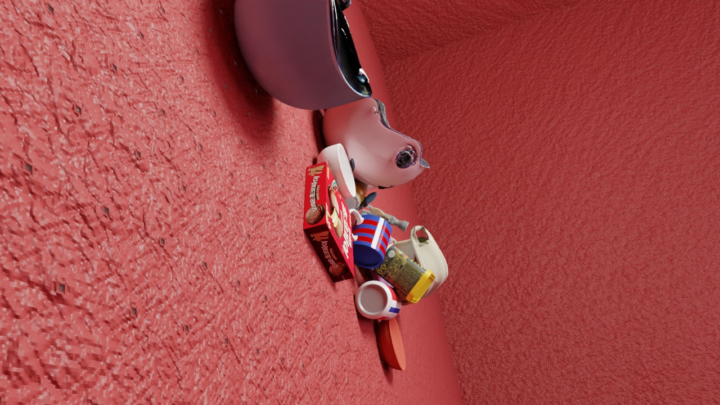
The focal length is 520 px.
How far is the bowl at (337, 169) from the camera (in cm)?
96.1
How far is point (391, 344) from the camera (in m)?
1.07
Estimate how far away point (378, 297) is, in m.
0.98
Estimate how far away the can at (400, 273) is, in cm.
105.8
